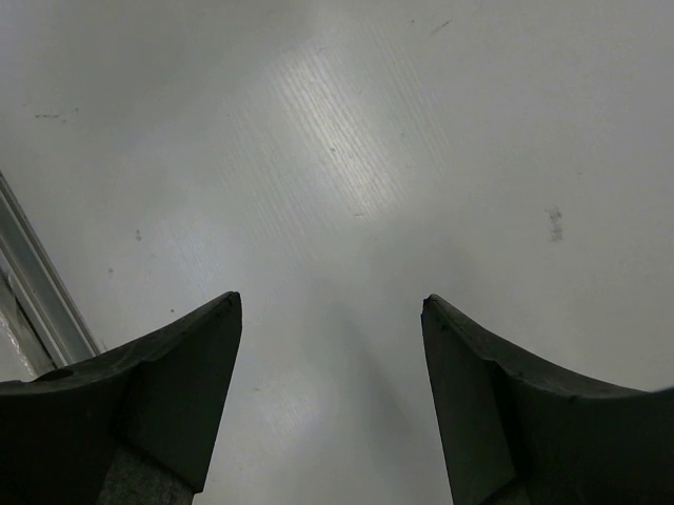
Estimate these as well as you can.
**Now find how far the table at [348, 126] is from the spot at pixel [232, 200]. (Unit: cm)**
11.1

**What is the depth value of the table at [348, 126], in cm?**
32.5

**So how far away from us is the spot at pixel [341, 126] in this picture, in cm?**
32.5

**what depth is the spot at pixel [511, 110] at
(Unit: cm)**
31.2

**How much distance separates the camera from the spot at pixel [93, 257], in cm?**
35.3

